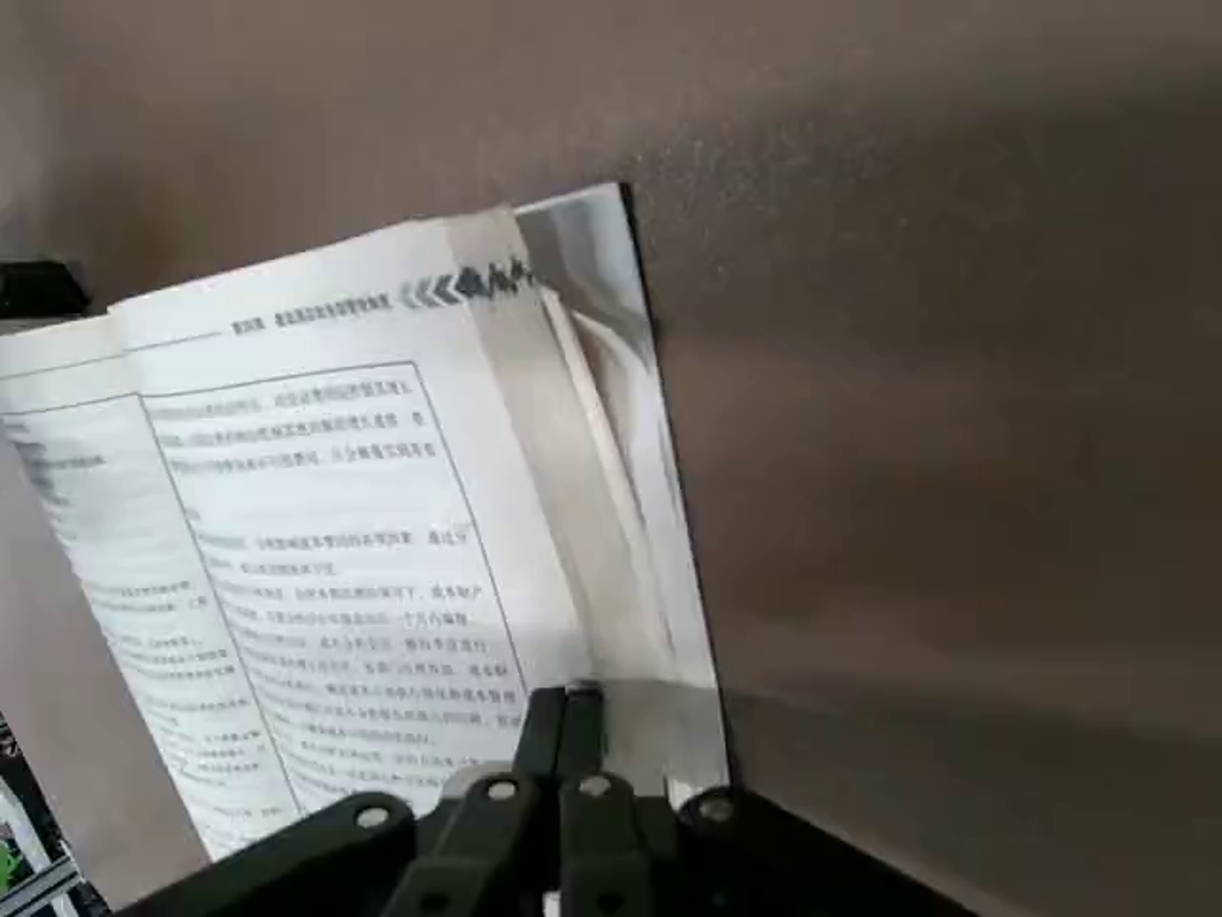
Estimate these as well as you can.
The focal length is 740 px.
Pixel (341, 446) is 18 millimetres above the tabletop.
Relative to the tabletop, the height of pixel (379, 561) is 18 millimetres.
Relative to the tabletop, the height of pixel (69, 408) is 35 millimetres.
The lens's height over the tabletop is 98 millimetres.
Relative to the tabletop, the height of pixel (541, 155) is 0 millimetres.
